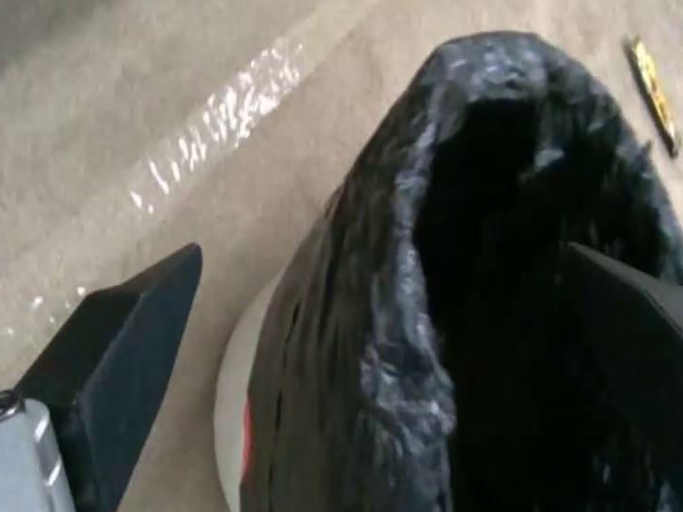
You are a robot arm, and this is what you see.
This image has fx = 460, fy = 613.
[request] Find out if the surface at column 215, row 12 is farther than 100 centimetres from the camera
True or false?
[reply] False.
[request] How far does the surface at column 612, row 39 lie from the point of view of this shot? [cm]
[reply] 92.7 centimetres from the camera.
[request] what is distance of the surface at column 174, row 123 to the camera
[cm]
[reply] 40.9 centimetres.
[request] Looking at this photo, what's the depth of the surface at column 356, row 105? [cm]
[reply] About 52.7 centimetres from the camera.
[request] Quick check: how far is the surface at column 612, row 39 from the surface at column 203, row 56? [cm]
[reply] About 86.4 centimetres, straight-line.
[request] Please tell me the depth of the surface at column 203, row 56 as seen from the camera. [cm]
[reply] It's 43.8 centimetres away.
